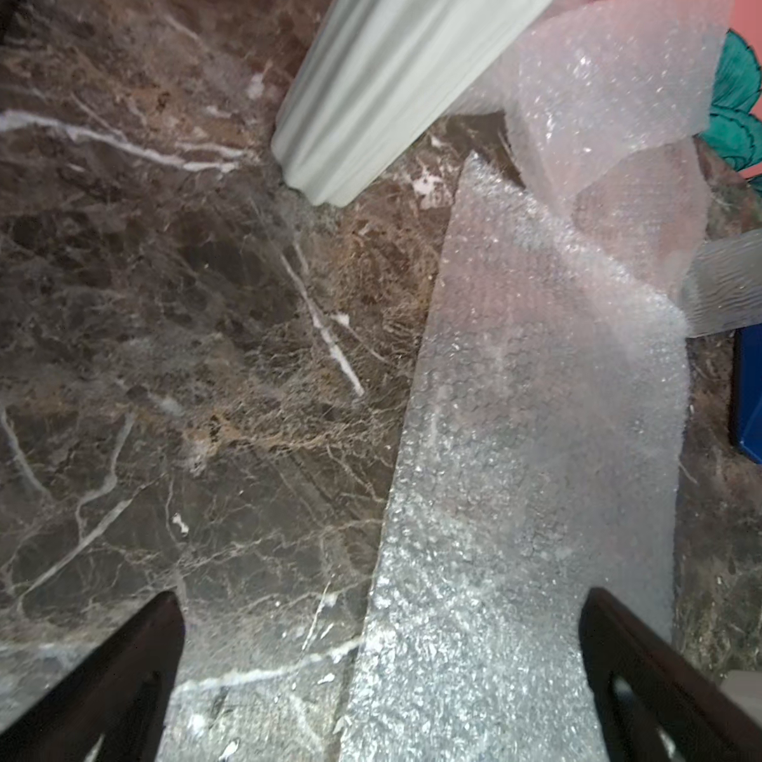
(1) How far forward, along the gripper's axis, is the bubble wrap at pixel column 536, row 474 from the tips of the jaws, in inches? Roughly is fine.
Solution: 7 in
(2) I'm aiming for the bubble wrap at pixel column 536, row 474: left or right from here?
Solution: Right
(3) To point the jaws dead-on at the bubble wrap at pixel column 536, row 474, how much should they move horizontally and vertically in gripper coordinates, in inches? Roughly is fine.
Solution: 4 in to the right, 5 in down
